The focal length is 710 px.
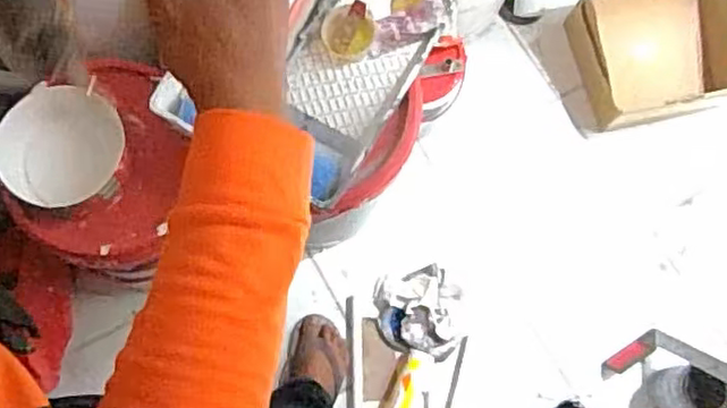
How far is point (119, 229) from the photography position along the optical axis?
96.6 centimetres

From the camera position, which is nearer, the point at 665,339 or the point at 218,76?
the point at 218,76

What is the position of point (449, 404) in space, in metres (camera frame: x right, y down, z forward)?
(0.149, 0.351, 1.248)

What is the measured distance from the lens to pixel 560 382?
1267mm

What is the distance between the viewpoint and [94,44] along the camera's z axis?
40.31 inches

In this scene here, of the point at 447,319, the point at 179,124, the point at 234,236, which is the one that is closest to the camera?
the point at 234,236

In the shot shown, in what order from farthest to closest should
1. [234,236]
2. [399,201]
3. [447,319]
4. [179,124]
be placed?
[399,201], [447,319], [179,124], [234,236]

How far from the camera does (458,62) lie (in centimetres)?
123.9

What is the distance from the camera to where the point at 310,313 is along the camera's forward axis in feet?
4.273

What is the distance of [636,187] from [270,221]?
3.786 ft

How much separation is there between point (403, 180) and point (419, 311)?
0.885 feet

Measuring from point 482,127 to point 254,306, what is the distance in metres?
1.140

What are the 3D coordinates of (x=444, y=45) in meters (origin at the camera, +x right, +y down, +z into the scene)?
(0.132, -0.264, 1.222)

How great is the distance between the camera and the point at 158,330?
0.357 m

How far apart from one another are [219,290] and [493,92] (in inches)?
46.37

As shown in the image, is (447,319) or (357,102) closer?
(357,102)

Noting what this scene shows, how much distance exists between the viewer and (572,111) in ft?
4.709

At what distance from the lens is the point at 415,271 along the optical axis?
4.358ft

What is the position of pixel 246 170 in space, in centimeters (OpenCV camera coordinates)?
(-6.2, -1.8, 37.6)

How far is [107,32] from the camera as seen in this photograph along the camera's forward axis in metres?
1.021

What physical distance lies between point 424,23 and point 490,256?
1.805 feet

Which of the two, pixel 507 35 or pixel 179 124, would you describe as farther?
pixel 507 35

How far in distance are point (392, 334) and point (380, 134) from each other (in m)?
0.446
